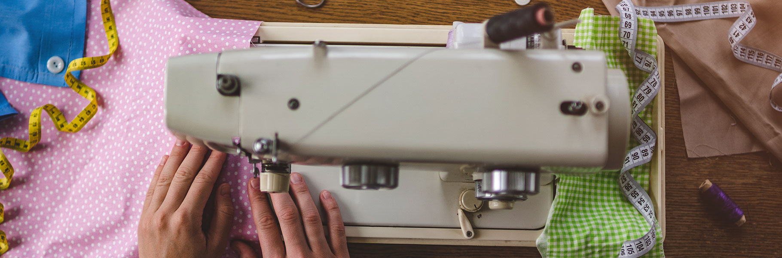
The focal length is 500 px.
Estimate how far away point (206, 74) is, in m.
0.355
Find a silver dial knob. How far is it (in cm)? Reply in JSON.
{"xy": [507, 187], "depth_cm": 35.3}
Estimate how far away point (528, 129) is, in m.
0.347
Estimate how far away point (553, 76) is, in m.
0.350
